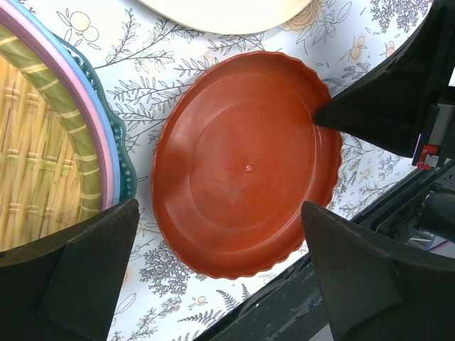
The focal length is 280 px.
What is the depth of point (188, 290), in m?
0.24
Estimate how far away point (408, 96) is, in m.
0.18
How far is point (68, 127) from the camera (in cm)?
12.8
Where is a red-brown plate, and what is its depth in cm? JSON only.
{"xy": [242, 155], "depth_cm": 22.2}
